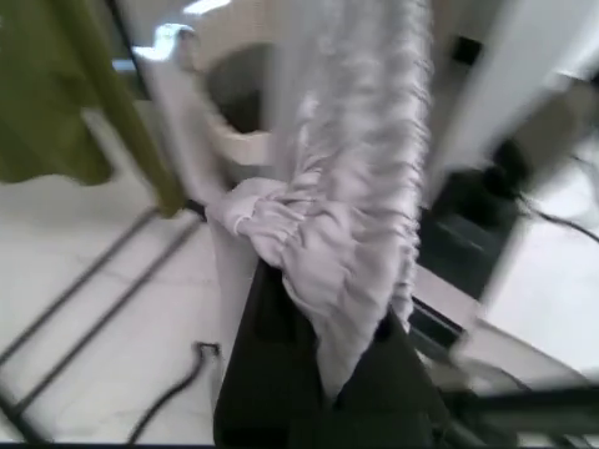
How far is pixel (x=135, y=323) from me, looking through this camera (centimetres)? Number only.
105.8
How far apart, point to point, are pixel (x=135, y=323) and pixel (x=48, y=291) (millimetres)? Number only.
288
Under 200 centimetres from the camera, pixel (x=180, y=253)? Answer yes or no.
yes
